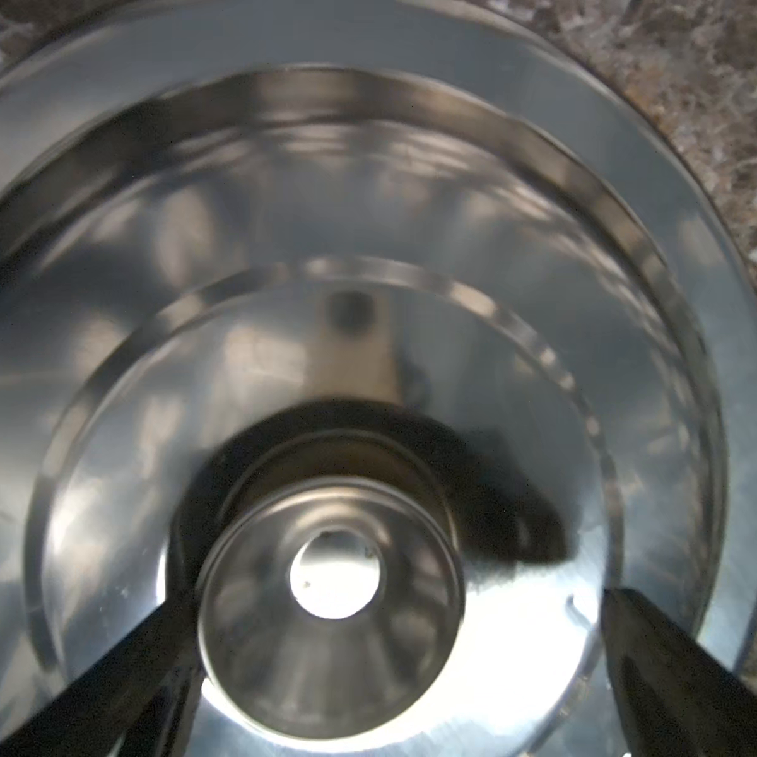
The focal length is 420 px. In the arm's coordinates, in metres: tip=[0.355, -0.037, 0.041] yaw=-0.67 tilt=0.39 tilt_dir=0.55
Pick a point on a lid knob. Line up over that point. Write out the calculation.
Lid knob: at (332, 647)
Going straight down, the gripper lands at: (403, 600)
Gap right in the image: about -0.016 m
Gap up in the image: about -0.010 m
Image right, in the arm's axes = (cos(yaw), sin(yaw)) = (cos(-0.67), sin(-0.67)) = (0.784, -0.621)
Image up, in the arm's axes = (-sin(yaw), cos(yaw)) = (0.621, 0.784)
Move = gap right * image right + gap up * image up = -0.016 * (0.784, -0.621) + (-0.010) * (0.621, 0.784) = (-0.019, 0.002) m
New position = tip + move = (0.355, -0.037) + (-0.019, 0.002) = (0.336, -0.035) m
Length of the move = sqrt((-0.019)^2 + 0.002^2) = 0.019 m
Lined up before the move (within 0.02 m)? 0.019 < 0.02, so yes
